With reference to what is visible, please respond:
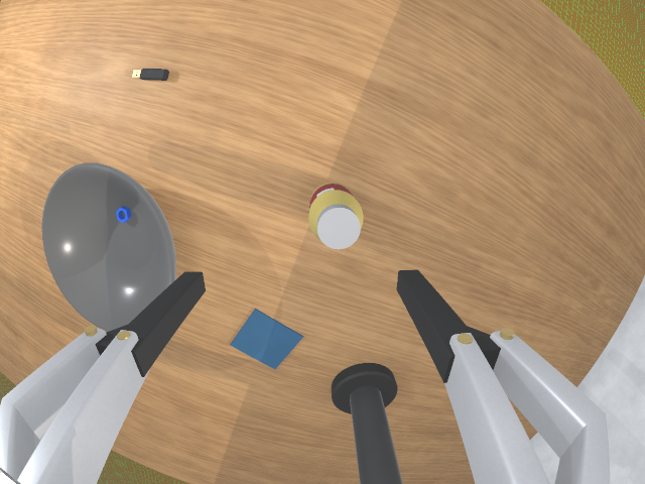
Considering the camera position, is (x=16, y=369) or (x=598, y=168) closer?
(x=598, y=168)

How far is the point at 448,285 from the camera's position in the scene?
327mm

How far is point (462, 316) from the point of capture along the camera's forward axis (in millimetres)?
341

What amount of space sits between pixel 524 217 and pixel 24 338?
2.910ft

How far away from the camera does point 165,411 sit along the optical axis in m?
0.394

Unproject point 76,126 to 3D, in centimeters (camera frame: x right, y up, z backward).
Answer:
(-30.3, 14.2, -25.2)

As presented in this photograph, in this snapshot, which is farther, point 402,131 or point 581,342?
point 581,342

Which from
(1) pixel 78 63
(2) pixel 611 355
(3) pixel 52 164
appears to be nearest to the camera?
(1) pixel 78 63

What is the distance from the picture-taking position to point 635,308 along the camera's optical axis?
13.78 inches

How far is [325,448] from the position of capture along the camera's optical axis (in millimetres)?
422

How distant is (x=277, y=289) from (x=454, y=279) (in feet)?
0.677

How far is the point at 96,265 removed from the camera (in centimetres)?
29.3

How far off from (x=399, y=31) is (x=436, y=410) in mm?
525

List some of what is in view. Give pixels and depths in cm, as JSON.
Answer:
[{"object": "plug", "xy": [151, 74], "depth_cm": 23.3}, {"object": "bowl", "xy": [105, 246], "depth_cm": 29.7}, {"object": "tile", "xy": [266, 339], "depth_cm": 34.1}, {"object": "bottle", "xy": [336, 216], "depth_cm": 19.9}, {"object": "nut", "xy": [121, 216], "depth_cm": 28.3}]

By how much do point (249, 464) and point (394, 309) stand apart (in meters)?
0.429

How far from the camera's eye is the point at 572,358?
39.1 centimetres

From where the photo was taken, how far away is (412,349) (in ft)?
1.163

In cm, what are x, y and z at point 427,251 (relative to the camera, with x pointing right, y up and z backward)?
(11.7, -1.1, -31.2)
